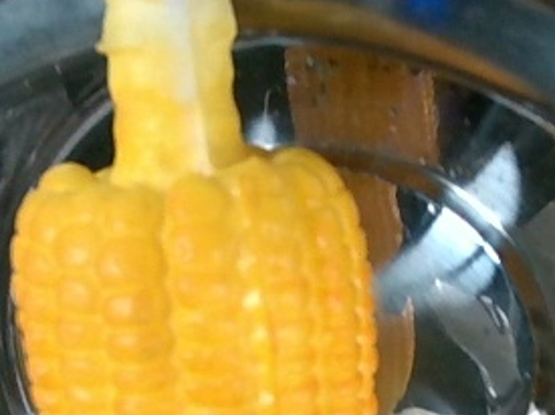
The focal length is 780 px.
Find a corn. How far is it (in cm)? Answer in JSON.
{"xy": [194, 274], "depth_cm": 10.1}
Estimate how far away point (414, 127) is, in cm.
18.7
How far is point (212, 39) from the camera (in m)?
0.107
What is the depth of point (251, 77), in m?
0.166
